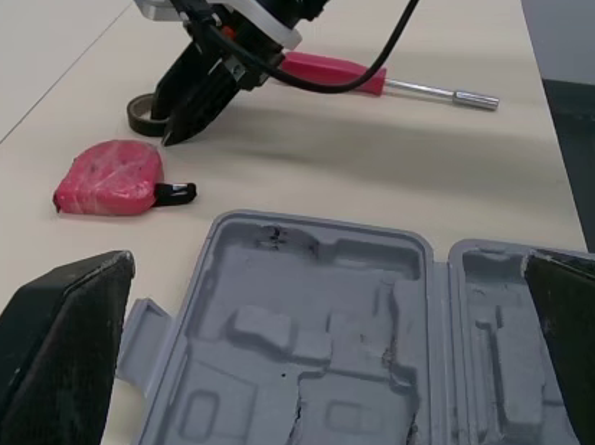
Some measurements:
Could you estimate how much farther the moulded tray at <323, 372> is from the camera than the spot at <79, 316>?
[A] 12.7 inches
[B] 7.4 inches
[B]
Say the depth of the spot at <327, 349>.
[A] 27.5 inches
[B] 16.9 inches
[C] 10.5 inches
[C]
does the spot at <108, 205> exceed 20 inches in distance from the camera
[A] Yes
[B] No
[B]
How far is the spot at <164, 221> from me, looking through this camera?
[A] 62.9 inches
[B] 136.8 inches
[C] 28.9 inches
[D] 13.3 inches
[D]
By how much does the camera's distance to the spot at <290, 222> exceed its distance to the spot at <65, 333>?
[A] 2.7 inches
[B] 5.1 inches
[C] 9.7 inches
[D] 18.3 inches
[C]
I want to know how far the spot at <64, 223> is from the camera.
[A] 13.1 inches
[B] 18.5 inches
[A]
